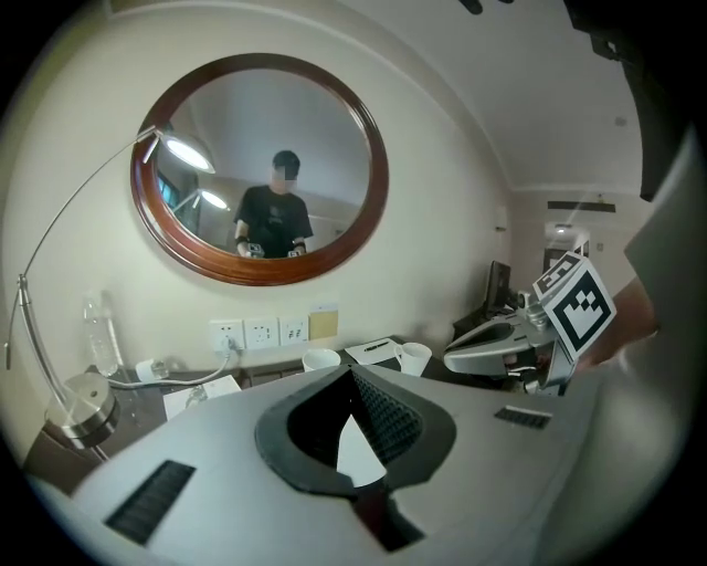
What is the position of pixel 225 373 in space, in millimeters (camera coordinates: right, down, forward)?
(-341, 259, 358)

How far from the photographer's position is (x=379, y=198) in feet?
1.874

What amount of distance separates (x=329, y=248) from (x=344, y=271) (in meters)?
0.098

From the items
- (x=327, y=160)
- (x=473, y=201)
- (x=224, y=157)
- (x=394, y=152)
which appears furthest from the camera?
(x=473, y=201)

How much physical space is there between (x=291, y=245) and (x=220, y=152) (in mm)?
315

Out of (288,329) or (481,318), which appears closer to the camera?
(288,329)

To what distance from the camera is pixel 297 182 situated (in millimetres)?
416

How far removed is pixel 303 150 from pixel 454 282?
1.104 metres

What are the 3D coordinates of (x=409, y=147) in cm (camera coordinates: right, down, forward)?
(27.9, -61.9, 63.6)

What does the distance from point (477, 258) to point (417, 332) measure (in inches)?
38.84

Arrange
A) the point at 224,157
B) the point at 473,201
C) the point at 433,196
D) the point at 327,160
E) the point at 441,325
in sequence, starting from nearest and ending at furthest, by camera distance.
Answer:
1. the point at 224,157
2. the point at 327,160
3. the point at 433,196
4. the point at 441,325
5. the point at 473,201

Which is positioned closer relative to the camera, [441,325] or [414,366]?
[414,366]

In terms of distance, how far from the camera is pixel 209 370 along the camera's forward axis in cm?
34.3

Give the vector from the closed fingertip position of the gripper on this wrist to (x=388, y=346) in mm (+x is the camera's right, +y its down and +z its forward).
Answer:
(139, 205, 490)

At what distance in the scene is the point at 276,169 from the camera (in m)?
0.378

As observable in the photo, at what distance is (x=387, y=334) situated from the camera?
69.8cm

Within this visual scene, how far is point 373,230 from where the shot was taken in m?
0.581

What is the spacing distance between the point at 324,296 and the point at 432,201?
2.393 ft

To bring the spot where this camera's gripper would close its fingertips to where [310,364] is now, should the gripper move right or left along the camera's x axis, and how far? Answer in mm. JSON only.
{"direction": "left", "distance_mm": 96}

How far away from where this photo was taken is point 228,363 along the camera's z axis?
1.233 feet

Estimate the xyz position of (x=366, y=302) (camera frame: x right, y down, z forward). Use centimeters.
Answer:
(6.1, 8.7, 61.3)

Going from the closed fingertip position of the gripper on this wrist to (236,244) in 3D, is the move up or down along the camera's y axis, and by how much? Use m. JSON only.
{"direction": "up", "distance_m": 0.137}

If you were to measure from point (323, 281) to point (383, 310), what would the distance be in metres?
0.298

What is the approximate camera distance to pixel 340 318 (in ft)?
1.842

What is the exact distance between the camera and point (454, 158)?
2.874ft

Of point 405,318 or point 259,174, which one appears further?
point 405,318

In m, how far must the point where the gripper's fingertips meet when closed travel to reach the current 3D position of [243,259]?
0.383
